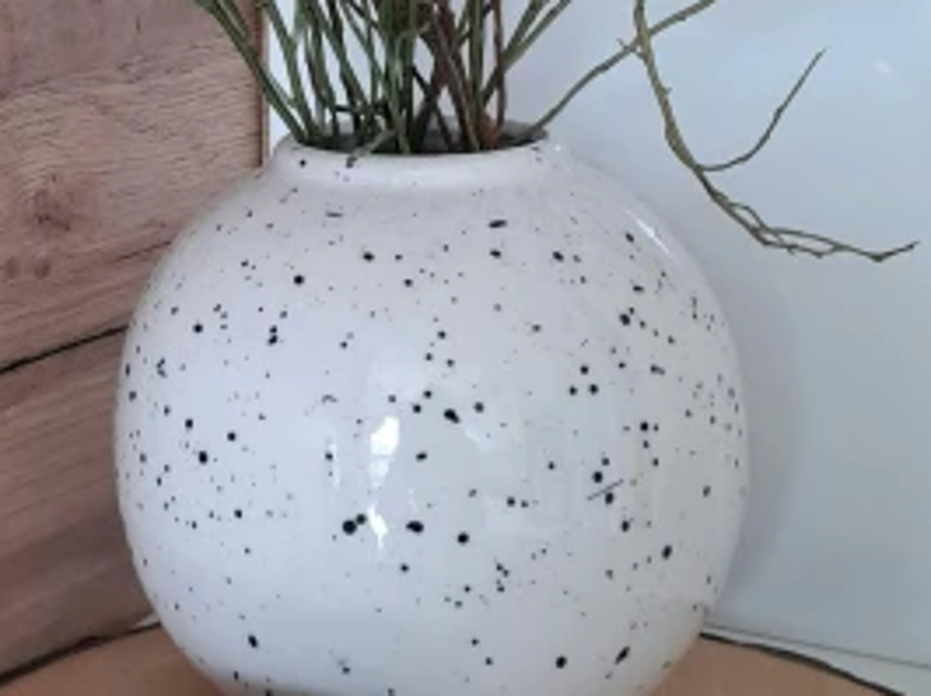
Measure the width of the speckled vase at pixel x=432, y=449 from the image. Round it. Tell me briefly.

In reality, the speckled vase at pixel x=432, y=449 is 16 centimetres wide.

